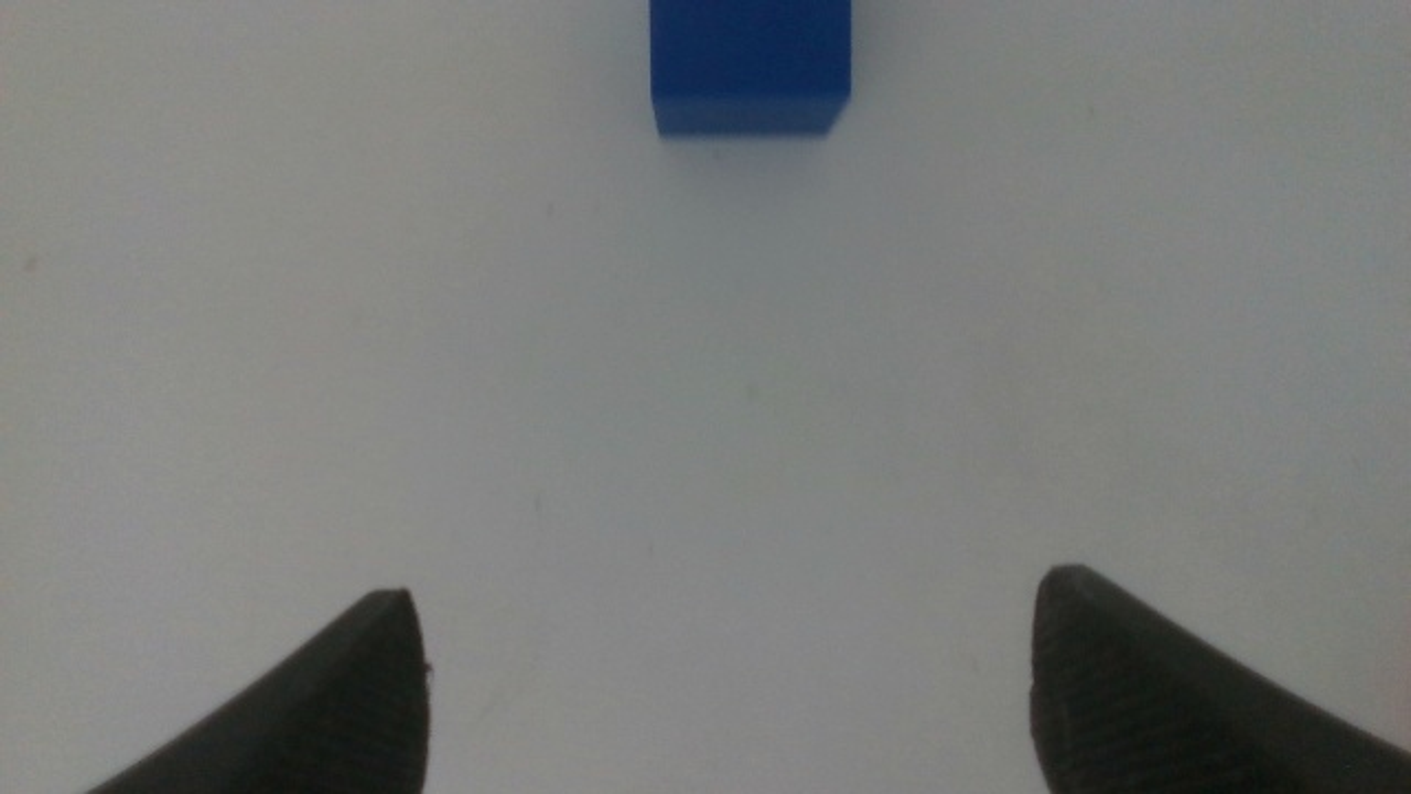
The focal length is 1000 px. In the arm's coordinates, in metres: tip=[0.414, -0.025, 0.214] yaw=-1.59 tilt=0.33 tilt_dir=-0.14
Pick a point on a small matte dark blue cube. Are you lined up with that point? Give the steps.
Small matte dark blue cube: pixel (752, 56)
Going straight down, the gripper lands at: (696, 477)
Gap right in the image ~ 0.016 m
Gap up in the image ~ 0.112 m
Image right, in the arm's axes = (cos(yaw), sin(yaw)) = (cos(-1.59), sin(-1.59)) = (-0.019, -1.000)
Image up, in the arm's axes = (-sin(yaw), cos(yaw)) = (1.000, -0.019)
Move = gap right * image right + gap up * image up = 0.016 * (-0.019, -1.000) + 0.112 * (1.000, -0.019) = (0.112, -0.018) m
Target = tip + move = (0.414, -0.025) + (0.112, -0.018) = (0.526, -0.043) m
Length of the move = sqrt(0.112**2 + (-0.018)**2) = 0.113 m
Lined up (within 0.02 m)? 0.113 >= 0.02, so no
